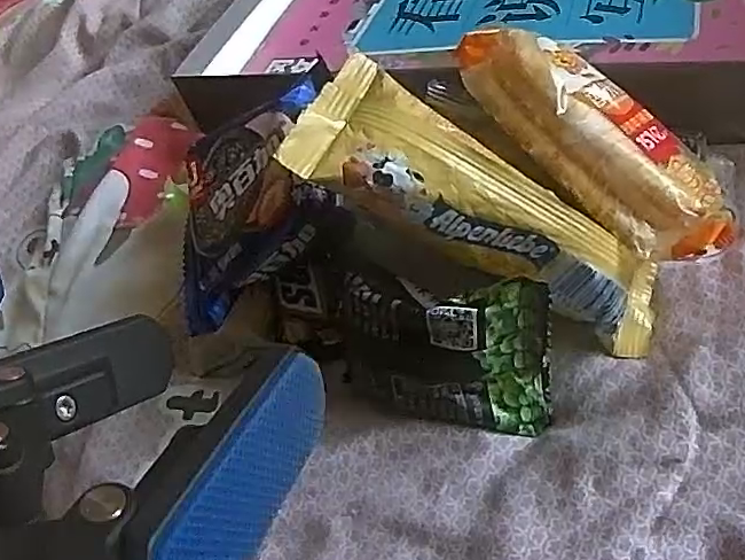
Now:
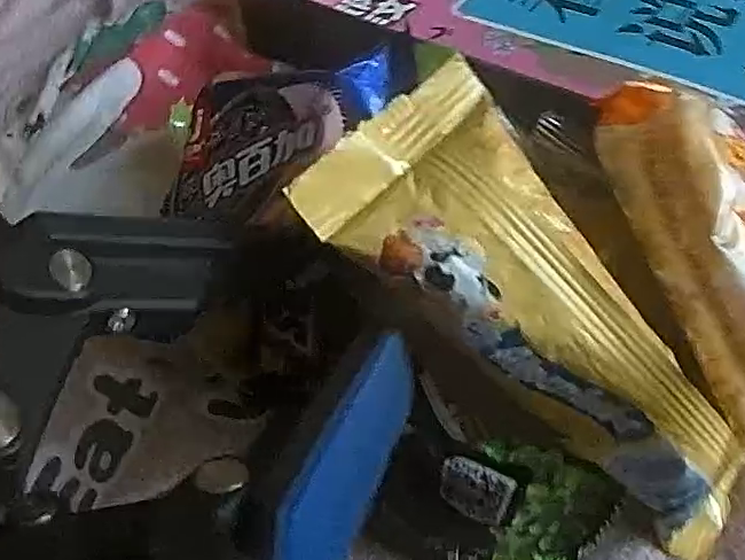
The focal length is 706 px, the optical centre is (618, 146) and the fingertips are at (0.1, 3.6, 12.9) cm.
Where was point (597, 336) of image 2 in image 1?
[496, 191]
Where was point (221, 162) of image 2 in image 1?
[219, 188]
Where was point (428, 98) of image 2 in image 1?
[344, 79]
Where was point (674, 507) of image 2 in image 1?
[601, 312]
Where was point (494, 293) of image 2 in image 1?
[419, 178]
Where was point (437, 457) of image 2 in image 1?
[420, 313]
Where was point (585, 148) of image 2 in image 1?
[465, 97]
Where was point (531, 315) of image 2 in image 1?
[447, 186]
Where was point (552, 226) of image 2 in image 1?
[445, 130]
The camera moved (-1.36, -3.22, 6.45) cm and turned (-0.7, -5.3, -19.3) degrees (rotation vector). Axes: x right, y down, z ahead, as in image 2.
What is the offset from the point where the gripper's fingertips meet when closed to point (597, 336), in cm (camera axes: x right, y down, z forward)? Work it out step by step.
In image 1: (496, 191)
Lens distortion: small
Corrected for the turn = (496, 191) rotated by (0.7, 5.3, 19.3) degrees = (555, 151)
Disparity in y = 151 - 336 = -185 px
Pixels from centre = 151 - 146 = 5 px
Depth = (focal length * move down - pixels from centre * move ahead) / disparity = (706 * (-3.22) - 5 * 6.45) / (-185) = (-2273.32 - 32.25) / (-185) = -2305.57 / (-185) = 12.5 cm
Right of the camera = (x - centre x) * depth / focal length = (597 - 618) * 12.5 / 706 = -0.4 cm
Down from the camera = (y - centre y) * depth / focal length = (336 - 146) * 12.5 / 706 = 3.4 cm
From the fingertips = (right, down, depth) - fingertips = (-0.4, 3.4, 12.5) - (0.1, 3.6, 12.9) = (-0.5, -0.2, -0.4) cm
Between the fingers? yes
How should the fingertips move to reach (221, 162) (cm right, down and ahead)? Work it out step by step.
In image 1: (219, 188)
Lens distortion: too large to triangulate
Depth ≈ 14.3 cm
Right of the camera ≈ -9.1 cm
Down from the camera ≈ 0.4 cm
From the fingertips = (right, down, depth) - fingertips = (-9.1, 0.4, 14.3) - (0.1, 3.6, 12.9) = (-9.2, -3.2, 1.4) cm
Between the fingers? no
